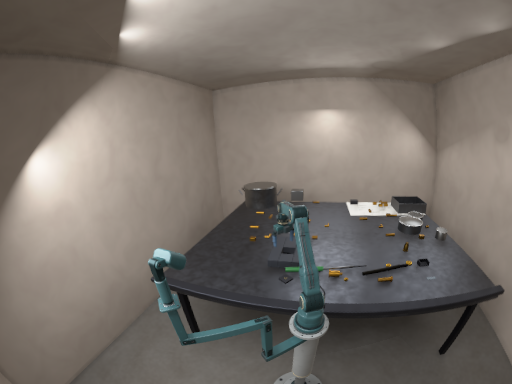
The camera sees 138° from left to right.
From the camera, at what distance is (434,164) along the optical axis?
2.59 m

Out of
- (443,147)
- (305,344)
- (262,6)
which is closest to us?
(305,344)

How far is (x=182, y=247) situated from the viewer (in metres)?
2.71

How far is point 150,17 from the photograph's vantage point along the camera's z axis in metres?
0.93

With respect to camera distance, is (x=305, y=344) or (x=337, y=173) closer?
(x=305, y=344)

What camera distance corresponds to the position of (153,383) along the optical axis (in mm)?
1058

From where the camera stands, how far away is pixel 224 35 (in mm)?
1413

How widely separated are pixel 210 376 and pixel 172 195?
2.06 m

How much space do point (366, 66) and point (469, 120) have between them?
153.0cm

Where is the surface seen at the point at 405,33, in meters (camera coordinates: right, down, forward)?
(1.247, -1.322, 1.101)

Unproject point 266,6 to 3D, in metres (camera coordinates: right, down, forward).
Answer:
(0.069, -1.216, 1.017)

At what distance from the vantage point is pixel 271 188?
2.71 m

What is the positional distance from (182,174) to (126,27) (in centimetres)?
199.0

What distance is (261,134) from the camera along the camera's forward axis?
334.5 centimetres

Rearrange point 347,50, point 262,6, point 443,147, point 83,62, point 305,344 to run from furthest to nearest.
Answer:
point 443,147, point 347,50, point 83,62, point 262,6, point 305,344

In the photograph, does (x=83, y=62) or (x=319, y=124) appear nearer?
(x=83, y=62)

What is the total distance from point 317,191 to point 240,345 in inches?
99.03

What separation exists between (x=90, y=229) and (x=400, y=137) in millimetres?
4039

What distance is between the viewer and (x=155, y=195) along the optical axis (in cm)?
223.2

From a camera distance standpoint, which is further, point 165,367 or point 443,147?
point 443,147

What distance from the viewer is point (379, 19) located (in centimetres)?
100.8

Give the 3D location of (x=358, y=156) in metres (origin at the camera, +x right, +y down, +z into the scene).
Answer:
(1.580, -0.547, 2.982)

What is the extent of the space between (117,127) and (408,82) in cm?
392.8
